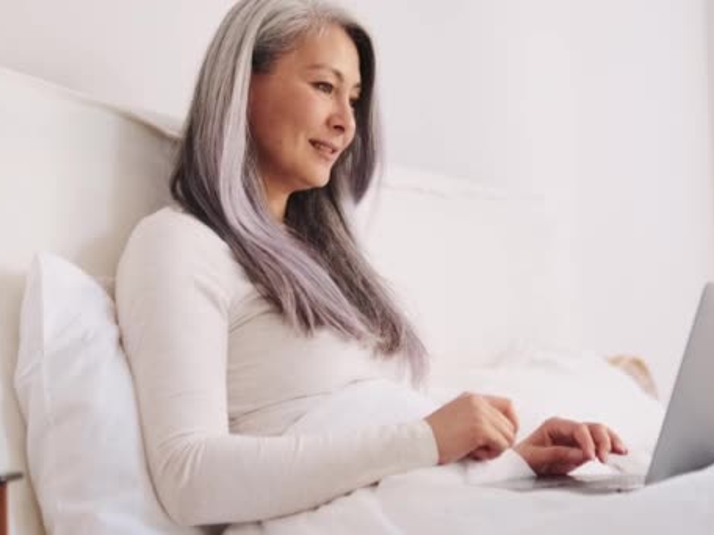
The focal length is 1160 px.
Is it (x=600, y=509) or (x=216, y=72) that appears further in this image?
(x=216, y=72)

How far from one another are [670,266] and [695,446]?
2.27m

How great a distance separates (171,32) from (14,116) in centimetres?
57

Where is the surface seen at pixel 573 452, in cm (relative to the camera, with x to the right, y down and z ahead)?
(24, 21, 130)

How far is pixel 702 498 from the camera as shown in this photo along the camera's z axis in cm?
96

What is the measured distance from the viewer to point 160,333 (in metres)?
1.24

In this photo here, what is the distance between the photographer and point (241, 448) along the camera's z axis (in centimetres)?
120

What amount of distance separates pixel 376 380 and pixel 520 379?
0.42 m

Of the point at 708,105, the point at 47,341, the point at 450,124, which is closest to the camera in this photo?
the point at 47,341

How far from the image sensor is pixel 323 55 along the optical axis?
1.58 m

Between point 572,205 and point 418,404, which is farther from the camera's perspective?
point 572,205

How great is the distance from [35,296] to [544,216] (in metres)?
1.44

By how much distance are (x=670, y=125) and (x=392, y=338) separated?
7.09 ft

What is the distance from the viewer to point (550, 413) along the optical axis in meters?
1.65

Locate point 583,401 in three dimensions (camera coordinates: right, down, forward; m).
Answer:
(0.34, 0.20, 1.77)

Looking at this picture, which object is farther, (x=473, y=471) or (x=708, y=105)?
(x=708, y=105)

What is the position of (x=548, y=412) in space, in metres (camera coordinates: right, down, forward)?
(0.27, 0.21, 1.65)

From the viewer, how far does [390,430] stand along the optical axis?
4.06ft

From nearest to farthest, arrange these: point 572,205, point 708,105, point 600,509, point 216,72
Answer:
point 600,509, point 216,72, point 572,205, point 708,105

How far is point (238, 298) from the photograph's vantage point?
138cm

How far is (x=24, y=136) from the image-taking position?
130cm

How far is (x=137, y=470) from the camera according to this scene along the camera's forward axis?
1.21m

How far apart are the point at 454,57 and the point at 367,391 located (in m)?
1.37
